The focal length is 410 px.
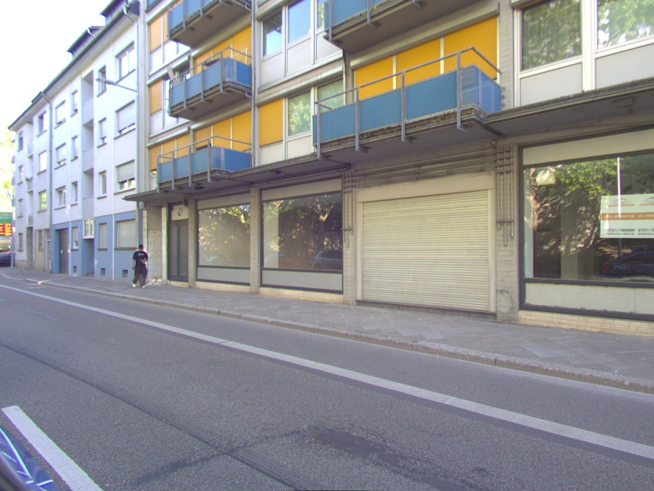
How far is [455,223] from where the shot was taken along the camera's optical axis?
8670 mm

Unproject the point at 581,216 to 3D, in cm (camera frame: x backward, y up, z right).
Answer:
(-1174, 83, 744)

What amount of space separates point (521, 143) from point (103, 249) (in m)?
22.0

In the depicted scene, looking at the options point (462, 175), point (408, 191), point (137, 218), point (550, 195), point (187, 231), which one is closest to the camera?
point (462, 175)

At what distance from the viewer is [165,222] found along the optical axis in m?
17.4

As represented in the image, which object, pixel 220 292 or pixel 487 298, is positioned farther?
pixel 220 292

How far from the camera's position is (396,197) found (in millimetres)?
9678

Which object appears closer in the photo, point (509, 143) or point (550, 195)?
point (509, 143)

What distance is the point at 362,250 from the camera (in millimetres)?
10361

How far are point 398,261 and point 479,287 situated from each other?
203 centimetres

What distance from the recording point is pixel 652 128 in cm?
639

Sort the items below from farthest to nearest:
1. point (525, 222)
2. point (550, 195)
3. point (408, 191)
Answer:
1. point (550, 195)
2. point (408, 191)
3. point (525, 222)

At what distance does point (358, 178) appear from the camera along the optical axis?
1041 centimetres

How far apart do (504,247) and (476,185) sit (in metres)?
1.35

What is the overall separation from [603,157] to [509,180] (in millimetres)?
1544

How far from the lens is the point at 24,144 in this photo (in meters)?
35.3

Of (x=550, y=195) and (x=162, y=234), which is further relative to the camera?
(x=162, y=234)

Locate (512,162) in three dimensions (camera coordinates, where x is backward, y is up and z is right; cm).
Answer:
(-774, 155, 356)

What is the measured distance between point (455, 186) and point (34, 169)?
3555cm

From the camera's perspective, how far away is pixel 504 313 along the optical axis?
788cm

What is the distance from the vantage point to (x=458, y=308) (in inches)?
339

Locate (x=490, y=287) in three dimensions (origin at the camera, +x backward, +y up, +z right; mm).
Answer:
(-8132, -813, 3292)

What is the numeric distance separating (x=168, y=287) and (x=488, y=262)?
1315 cm
